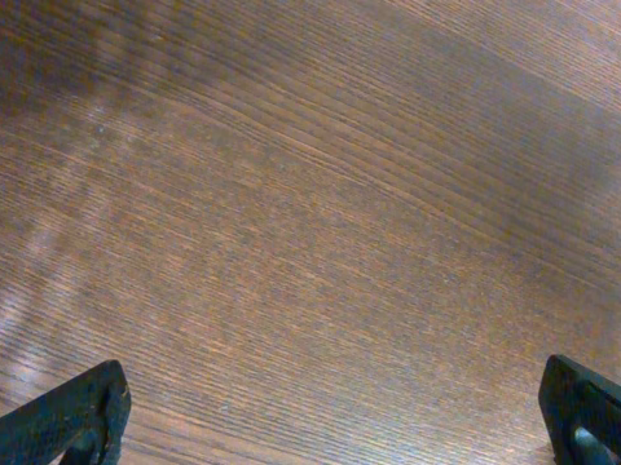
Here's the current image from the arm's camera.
From where the picture was taken, the spot at pixel (x=298, y=134) is about 22.6cm away.
The estimated distance from the spot at pixel (x=176, y=311) to the spot at pixel (x=164, y=296) is 1.0cm.
The spot at pixel (x=164, y=296) appears at a camera distance of 21.2cm.
The camera is separated from the spot at pixel (x=146, y=149) by 21.8cm.
The camera depth at the spot at pixel (x=42, y=224) is 21.1cm.
From the lens, the spot at pixel (x=268, y=110) is about 22.6cm away.
